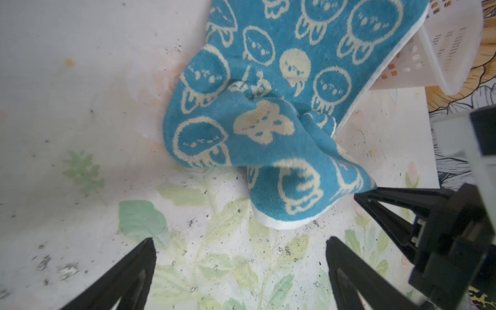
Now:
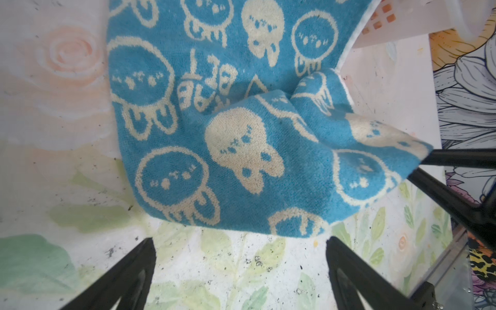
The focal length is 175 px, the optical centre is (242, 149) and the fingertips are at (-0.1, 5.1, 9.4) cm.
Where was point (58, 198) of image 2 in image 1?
[164, 178]
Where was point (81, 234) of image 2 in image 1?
[174, 206]
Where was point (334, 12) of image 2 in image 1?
[350, 71]
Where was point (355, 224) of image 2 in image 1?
[364, 234]
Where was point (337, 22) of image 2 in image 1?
[351, 78]
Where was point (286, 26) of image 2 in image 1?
[311, 73]
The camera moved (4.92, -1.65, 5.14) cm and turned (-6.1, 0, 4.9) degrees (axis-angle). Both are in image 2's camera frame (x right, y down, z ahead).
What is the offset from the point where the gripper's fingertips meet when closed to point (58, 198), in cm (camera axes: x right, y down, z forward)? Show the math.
Same point in image 1: (164, 178)
Lens distortion: small
Corrected for the turn = (164, 178) rotated by (6.1, 0, -4.9) degrees = (167, 166)
Shift in x = 167 - 58 = 109 px
Pixels from centre = 167 - 242 = -75 px
Depth = (focal length * move right - pixels from centre * move ahead) / shift = (175 * 4.92 - (-75) * 5.14) / 109 = (861 - (-385.5)) / 109 = 1246.5 / 109 = 11.4 cm
Right of the camera = (x - centre x) * depth / focal length = (58 - 242) * 11.4 / 175 = -12.0 cm
Down from the camera = (y - centre y) * depth / focal length = (198 - 149) * 11.4 / 175 = 3.2 cm
From the fingertips = (right, down, depth) - fingertips = (-12.0, 3.2, 11.4) - (-0.1, 5.1, 9.4) = (-11.9, -1.9, 2.0) cm
Would the fingertips close on that exact spot? no
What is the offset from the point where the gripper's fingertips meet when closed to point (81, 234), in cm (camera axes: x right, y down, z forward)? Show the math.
Same point in image 1: (174, 206)
Lens distortion: small
Corrected for the turn = (174, 206) rotated by (6.1, 0, -4.9) degrees = (180, 191)
Shift in x = 180 - 81 = 99 px
Pixels from centre = 180 - 242 = -62 px
Depth = (focal length * move right - pixels from centre * move ahead) / shift = (175 * 4.92 - (-62) * 5.14) / 99 = (861 - (-318.68)) / 99 = 1179.68 / 99 = 11.9 cm
Right of the camera ~ -11.0 cm
Down from the camera ~ 5.5 cm
From the fingertips = (right, down, depth) - fingertips = (-11.0, 5.5, 11.9) - (-0.1, 5.1, 9.4) = (-10.9, 0.4, 2.5) cm
Would the fingertips close on that exact spot? no
